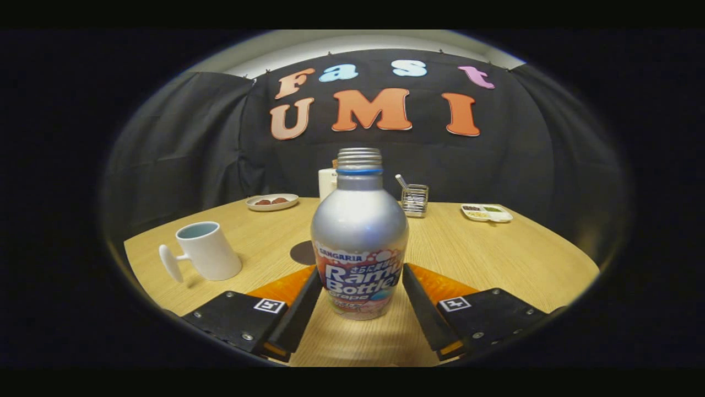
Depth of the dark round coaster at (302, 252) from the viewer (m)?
about 0.276m
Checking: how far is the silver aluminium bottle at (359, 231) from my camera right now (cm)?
about 9.9cm
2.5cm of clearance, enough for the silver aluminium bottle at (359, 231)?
no
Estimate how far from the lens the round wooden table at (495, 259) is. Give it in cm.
about 22.7cm
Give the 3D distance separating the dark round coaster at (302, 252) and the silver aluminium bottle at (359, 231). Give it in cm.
about 21.2cm
